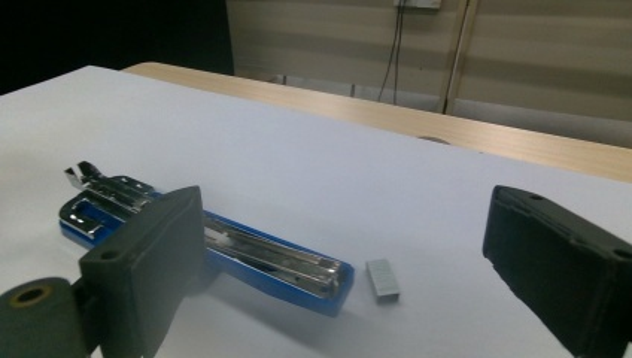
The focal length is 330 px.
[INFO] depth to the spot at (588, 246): 64 mm
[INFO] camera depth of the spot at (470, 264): 196 mm
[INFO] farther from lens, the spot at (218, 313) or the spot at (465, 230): The spot at (465, 230)
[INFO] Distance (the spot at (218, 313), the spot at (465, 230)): 165 mm
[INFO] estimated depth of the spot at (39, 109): 401 mm
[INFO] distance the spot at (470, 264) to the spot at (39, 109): 503 mm
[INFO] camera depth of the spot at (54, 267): 207 mm
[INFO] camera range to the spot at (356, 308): 177 mm
